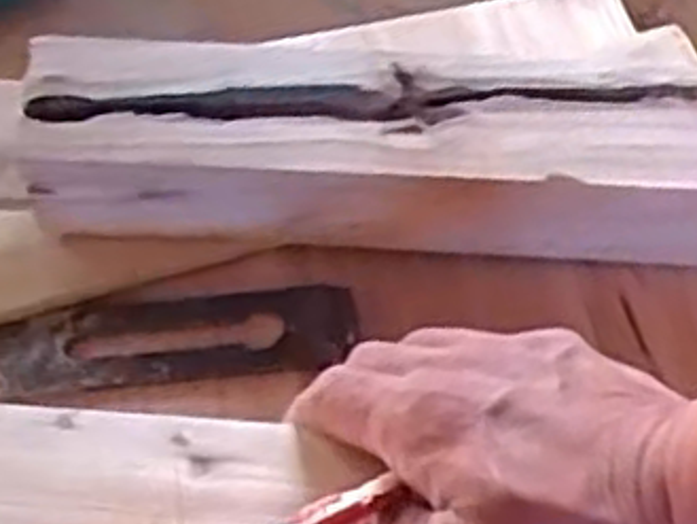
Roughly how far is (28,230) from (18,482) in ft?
0.493

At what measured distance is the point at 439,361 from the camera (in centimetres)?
41.8

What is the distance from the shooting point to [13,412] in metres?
0.448

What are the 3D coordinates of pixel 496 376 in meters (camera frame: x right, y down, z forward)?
(0.045, 0.035, 0.402)

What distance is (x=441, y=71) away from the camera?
0.515 metres

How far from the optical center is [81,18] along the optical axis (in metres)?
1.349

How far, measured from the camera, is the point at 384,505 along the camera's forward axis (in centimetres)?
39.4

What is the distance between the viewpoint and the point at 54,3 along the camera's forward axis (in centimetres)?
132.8

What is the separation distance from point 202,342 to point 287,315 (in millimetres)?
36

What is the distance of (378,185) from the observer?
0.506 m

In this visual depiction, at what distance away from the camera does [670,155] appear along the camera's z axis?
503 millimetres

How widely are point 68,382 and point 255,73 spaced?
0.467ft

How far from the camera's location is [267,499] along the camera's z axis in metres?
0.428

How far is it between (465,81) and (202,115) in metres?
0.103

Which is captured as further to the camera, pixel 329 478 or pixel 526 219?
pixel 526 219

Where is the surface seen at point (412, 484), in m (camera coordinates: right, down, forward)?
(0.019, 0.066, 0.393)

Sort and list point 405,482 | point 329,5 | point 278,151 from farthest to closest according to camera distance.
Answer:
point 329,5 > point 278,151 > point 405,482

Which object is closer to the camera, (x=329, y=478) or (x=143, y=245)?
(x=329, y=478)

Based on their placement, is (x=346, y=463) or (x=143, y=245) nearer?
(x=346, y=463)

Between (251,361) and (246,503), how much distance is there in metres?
0.104

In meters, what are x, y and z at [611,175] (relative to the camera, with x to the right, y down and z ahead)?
(0.099, -0.033, 0.498)

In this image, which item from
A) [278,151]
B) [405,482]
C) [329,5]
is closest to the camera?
[405,482]

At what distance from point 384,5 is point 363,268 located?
0.901m
